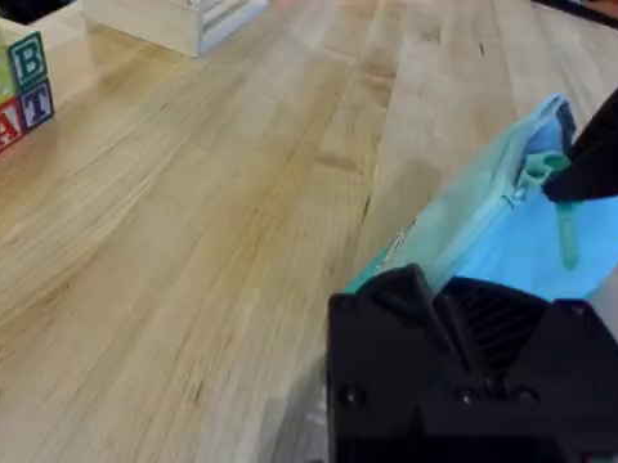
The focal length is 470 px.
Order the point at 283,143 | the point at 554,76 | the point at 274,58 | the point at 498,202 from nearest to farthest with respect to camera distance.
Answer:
1. the point at 498,202
2. the point at 283,143
3. the point at 274,58
4. the point at 554,76

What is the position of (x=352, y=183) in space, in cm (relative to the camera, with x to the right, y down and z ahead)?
(3.3, -3.6, 35.1)

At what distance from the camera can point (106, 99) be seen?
0.36 metres

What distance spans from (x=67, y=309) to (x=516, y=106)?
0.48 metres

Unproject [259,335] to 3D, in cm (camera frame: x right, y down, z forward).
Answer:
(-2.6, 5.4, 24.4)

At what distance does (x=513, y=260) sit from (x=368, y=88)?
29.2cm

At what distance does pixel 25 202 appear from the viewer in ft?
0.90

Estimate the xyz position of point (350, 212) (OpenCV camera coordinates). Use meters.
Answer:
(0.030, -0.013, 0.327)

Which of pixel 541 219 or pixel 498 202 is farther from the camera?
pixel 541 219

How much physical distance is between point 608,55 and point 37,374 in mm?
857

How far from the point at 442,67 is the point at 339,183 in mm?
283

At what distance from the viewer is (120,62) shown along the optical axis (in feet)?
1.31

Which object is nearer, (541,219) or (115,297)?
(541,219)

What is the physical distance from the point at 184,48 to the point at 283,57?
3.85 inches

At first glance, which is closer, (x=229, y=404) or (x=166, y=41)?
(x=229, y=404)

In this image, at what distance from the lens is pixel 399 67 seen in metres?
0.52

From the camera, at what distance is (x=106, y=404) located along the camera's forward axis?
8.05 inches

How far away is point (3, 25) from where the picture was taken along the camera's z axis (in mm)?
285

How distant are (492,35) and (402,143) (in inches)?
14.76

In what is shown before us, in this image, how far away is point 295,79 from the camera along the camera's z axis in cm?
44.5

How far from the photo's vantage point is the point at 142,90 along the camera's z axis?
37.7 centimetres

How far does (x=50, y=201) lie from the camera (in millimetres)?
277

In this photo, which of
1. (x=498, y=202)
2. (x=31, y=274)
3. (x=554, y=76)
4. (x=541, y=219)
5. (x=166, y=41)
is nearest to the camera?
(x=498, y=202)
